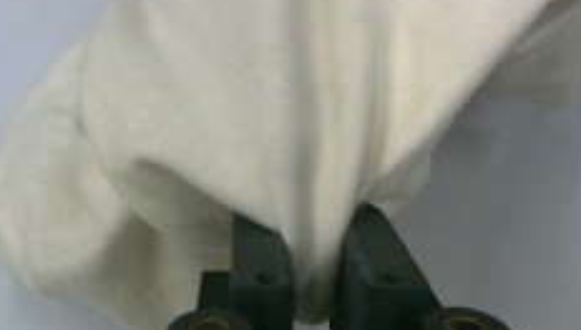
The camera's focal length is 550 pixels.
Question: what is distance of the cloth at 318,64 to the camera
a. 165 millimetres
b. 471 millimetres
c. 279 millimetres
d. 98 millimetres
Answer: d

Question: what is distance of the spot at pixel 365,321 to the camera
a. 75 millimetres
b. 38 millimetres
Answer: a

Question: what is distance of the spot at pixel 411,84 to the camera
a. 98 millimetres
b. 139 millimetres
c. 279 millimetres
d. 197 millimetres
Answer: a

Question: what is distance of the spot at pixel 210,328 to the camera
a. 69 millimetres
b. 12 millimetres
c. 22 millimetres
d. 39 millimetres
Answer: a

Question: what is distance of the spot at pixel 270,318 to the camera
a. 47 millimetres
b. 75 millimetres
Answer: b

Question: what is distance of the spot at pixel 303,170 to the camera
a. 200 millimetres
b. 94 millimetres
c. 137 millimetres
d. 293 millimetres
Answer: b

